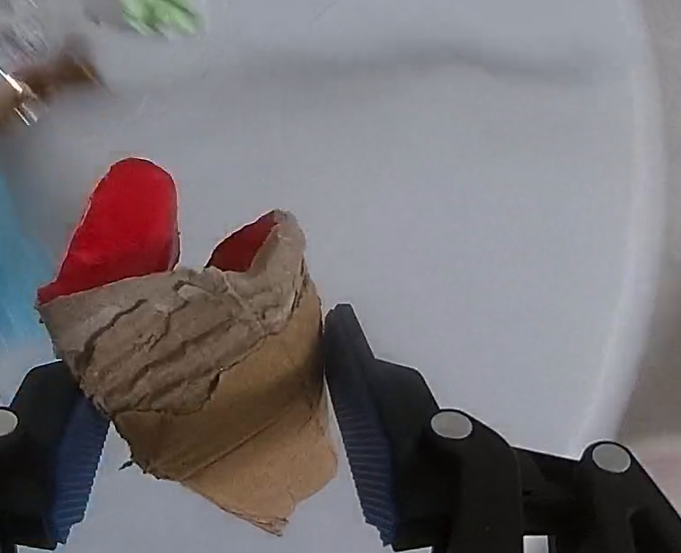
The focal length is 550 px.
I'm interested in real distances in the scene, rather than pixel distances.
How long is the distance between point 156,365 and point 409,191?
0.14 m

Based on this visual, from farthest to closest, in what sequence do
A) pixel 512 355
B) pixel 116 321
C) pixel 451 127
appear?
pixel 451 127, pixel 512 355, pixel 116 321

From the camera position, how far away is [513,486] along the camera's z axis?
74mm

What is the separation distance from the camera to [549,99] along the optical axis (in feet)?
0.72

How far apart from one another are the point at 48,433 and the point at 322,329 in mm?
61

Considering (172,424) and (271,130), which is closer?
(172,424)

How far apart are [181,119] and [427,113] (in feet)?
0.36

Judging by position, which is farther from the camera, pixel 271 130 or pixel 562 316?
pixel 271 130

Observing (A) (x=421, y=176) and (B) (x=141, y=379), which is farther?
(A) (x=421, y=176)

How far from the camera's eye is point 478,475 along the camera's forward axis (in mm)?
76

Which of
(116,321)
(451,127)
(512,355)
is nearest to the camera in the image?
(116,321)

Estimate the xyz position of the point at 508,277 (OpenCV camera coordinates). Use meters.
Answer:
(0.065, 0.002, 0.207)

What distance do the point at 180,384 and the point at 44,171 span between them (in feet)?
0.62

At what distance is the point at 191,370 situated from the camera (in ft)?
0.33

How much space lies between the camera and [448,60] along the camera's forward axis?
22.8 centimetres

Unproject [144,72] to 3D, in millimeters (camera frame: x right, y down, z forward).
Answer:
(-93, -98, 242)

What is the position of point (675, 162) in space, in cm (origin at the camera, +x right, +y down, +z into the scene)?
(67.8, -18.7, 94.0)

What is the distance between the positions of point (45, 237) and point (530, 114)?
0.22 m

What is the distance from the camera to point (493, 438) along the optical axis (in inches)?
3.30

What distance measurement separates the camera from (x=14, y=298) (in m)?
0.20

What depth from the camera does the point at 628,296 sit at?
0.20m

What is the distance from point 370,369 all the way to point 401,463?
26 millimetres

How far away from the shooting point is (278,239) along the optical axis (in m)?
0.11
